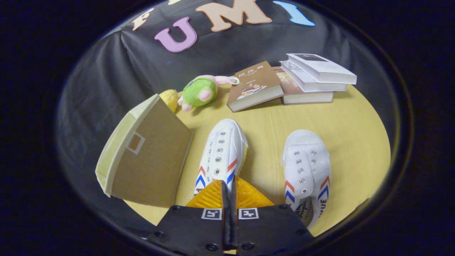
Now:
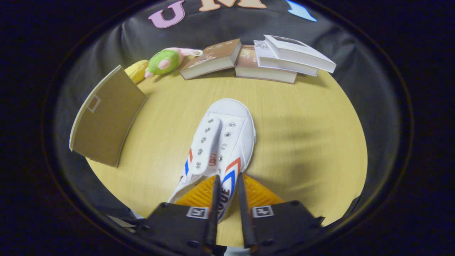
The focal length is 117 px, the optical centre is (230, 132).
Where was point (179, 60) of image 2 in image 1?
[216, 89]
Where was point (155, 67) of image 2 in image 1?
[194, 99]
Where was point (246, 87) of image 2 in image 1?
[299, 113]
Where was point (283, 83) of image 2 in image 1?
[324, 104]
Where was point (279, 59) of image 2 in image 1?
[320, 82]
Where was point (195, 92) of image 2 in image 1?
[253, 124]
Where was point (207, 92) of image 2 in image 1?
[266, 124]
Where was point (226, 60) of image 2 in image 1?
[276, 89]
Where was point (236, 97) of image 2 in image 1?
[296, 125]
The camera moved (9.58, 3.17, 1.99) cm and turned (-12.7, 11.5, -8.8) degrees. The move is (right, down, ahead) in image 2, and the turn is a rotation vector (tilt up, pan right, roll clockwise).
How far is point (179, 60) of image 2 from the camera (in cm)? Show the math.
Same point in image 1: (216, 89)
Lens distortion: too large to triangulate
Depth ≈ 32.4 cm
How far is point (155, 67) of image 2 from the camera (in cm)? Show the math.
Same point in image 1: (194, 99)
Lens distortion: too large to triangulate
Depth ≈ 28.0 cm
